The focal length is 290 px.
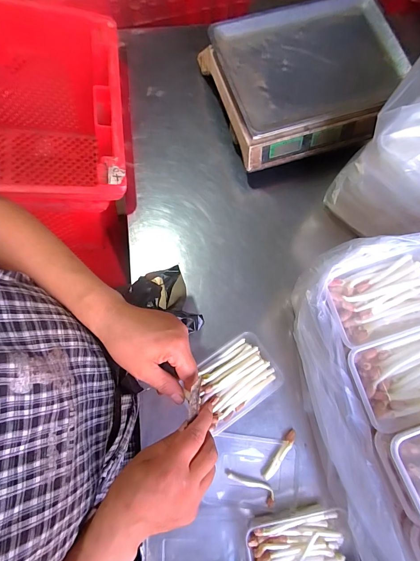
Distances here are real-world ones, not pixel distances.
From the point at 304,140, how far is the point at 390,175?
19.6 centimetres

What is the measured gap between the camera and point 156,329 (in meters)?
0.29

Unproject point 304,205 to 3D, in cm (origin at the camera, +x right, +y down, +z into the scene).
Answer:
(19.8, -15.2, 64.0)

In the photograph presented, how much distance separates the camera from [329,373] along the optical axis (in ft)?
1.30

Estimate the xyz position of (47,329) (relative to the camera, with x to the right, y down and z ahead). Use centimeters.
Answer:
(-14.2, 4.5, 25.2)

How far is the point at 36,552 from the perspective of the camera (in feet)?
0.64

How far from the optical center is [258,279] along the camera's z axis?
0.59m

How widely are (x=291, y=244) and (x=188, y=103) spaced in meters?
0.39

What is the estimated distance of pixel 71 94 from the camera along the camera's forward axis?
83.3 cm

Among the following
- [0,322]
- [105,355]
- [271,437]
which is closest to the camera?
[0,322]

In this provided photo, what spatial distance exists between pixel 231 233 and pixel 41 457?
19.50 inches

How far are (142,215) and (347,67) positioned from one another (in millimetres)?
476

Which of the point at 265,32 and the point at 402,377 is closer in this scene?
the point at 402,377

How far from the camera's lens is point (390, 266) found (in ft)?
1.40

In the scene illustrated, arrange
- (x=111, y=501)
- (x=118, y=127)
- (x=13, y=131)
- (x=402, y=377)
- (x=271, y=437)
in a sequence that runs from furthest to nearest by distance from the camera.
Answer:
(x=13, y=131)
(x=118, y=127)
(x=271, y=437)
(x=402, y=377)
(x=111, y=501)

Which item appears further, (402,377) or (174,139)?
(174,139)

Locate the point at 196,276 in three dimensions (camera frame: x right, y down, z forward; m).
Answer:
(-0.026, -0.002, 0.583)

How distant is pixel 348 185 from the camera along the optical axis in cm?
52.9

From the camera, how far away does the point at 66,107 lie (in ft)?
2.85

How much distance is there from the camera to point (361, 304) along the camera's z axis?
41.1 cm

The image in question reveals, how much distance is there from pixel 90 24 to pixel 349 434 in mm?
923

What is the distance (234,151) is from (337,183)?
229 mm

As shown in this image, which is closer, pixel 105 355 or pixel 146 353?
pixel 146 353
